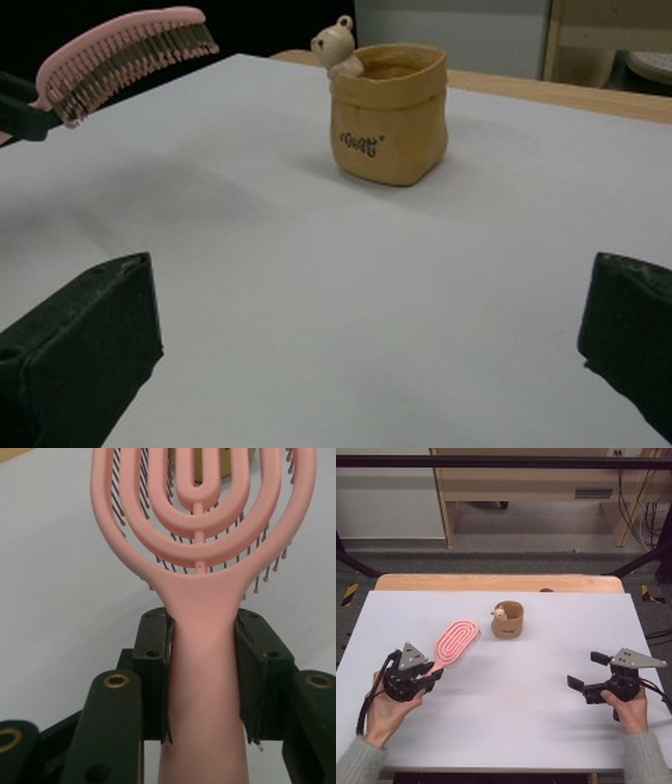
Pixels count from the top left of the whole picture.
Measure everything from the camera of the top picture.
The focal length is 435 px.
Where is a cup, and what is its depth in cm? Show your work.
Pixel: (389, 114)
Endpoints: (332, 115), (443, 115)
Span in pixels = 443 - 332 = 111 px
Physical span ≈ 7.5 cm
Distance from the camera = focal length × physical span / span in pixels = 435 × 7.5 / 111 = 29.4 cm
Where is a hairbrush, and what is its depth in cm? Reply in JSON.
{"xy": [120, 54], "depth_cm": 26.9}
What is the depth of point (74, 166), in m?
0.432
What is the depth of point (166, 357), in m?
0.219
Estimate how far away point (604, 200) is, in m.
0.257
